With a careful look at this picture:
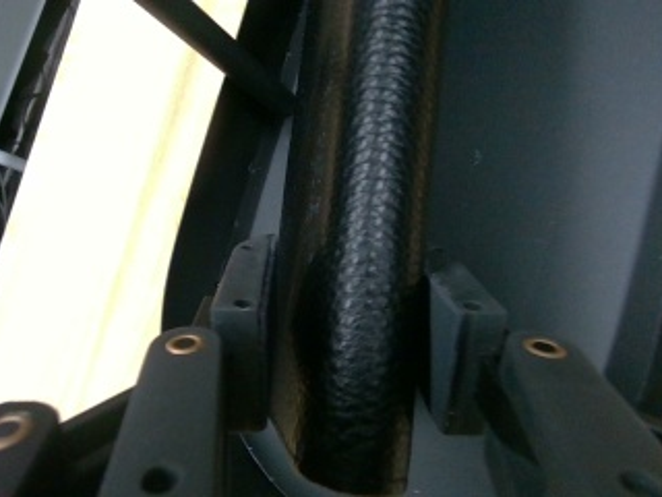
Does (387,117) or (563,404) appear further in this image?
(387,117)

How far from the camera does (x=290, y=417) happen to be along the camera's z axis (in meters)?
0.090

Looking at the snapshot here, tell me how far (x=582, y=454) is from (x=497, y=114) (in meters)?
0.126

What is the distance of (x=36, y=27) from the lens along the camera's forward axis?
1.212 meters

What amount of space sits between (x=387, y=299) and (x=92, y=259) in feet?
0.706

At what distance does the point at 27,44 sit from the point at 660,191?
1.529 meters

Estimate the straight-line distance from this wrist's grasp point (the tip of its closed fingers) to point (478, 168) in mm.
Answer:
72

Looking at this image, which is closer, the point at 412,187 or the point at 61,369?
the point at 412,187

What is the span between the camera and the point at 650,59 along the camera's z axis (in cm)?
13.7

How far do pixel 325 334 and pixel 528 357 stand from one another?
0.035m

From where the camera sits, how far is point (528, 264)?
0.464 feet

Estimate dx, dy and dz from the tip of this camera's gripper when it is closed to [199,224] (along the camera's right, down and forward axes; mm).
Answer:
(-52, -17, 59)

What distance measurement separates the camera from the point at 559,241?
0.139 metres

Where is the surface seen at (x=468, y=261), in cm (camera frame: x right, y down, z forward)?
(4.4, 0.4, 15.0)

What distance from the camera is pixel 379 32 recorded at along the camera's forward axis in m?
0.089

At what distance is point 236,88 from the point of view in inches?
6.87

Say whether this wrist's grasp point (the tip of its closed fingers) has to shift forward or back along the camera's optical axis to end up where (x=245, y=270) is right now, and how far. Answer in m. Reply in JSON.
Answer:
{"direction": "back", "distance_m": 0.022}

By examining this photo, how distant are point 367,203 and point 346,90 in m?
0.024

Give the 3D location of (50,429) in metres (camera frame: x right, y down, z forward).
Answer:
(-0.035, 0.023, 0.053)

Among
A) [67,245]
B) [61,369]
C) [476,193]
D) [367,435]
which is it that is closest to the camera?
[367,435]

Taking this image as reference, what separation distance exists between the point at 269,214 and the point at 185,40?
72mm

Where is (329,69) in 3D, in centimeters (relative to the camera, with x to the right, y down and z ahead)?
(0.0, -3.7, 9.3)

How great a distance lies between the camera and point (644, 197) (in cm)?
13.1

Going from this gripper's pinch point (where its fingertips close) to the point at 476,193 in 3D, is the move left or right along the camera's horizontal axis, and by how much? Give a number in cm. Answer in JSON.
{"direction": "right", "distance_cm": 4.8}

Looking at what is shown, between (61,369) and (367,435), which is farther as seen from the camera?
(61,369)

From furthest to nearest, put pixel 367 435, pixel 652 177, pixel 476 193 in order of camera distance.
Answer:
pixel 476 193 → pixel 652 177 → pixel 367 435

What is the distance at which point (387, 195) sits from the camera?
0.286 ft
